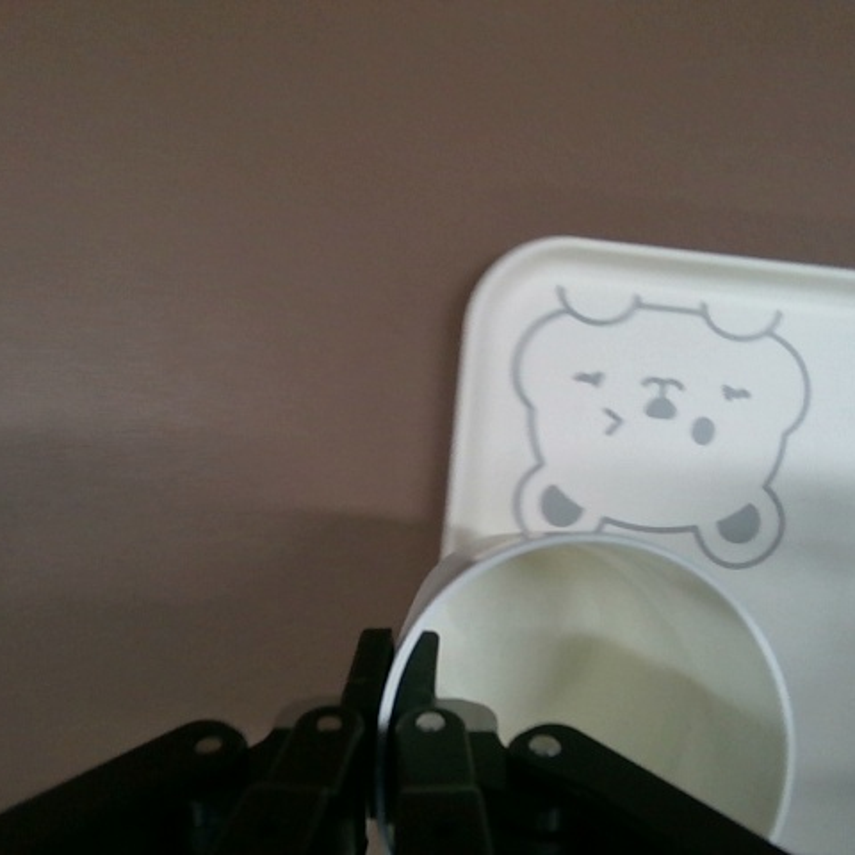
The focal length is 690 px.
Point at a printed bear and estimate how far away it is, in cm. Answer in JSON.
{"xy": [661, 410], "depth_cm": 23.7}
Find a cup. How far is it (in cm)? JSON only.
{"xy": [595, 633], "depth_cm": 21.3}
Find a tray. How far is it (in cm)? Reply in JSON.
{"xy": [788, 426], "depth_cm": 23.8}
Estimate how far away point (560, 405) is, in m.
0.24
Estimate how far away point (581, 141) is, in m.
0.24
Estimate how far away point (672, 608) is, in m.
0.18
